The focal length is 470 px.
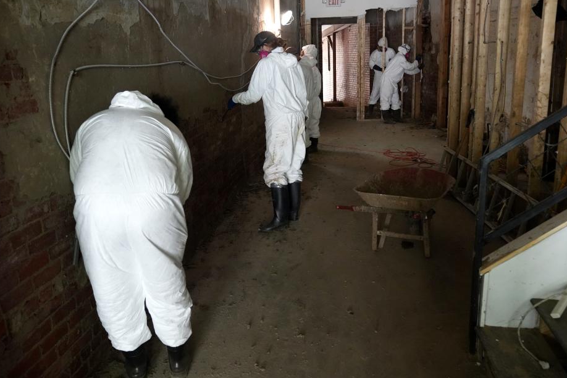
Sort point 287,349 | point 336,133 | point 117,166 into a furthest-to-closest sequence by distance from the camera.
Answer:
point 336,133 > point 287,349 > point 117,166

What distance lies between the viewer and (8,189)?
2.01m

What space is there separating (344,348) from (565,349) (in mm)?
1219

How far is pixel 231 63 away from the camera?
5297mm

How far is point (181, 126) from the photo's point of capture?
3836mm

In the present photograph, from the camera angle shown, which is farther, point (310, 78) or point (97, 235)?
point (310, 78)

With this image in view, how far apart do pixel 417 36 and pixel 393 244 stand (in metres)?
7.35

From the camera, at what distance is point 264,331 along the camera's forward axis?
3.04 meters

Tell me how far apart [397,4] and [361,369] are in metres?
9.31

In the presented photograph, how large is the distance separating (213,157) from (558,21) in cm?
392

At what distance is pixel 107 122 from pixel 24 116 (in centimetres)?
34

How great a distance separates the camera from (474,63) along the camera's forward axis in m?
5.10

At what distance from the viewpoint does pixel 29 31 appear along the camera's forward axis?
2099 mm

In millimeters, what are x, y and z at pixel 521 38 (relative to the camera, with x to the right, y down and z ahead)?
(2078, -1312, 4123)

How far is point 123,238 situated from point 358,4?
30.9ft

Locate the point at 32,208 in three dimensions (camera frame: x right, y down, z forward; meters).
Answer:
(-1.14, 0.09, 2.16)

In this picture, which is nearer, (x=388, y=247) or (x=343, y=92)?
(x=388, y=247)

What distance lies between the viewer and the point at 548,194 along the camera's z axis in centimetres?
441

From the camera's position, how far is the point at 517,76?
13.6ft

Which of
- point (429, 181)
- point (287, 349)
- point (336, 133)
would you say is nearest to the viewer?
point (287, 349)

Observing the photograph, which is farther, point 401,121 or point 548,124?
point 401,121

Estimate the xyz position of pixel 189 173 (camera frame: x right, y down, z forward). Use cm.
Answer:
(-51, -9, 259)

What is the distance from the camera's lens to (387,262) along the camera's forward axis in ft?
12.8
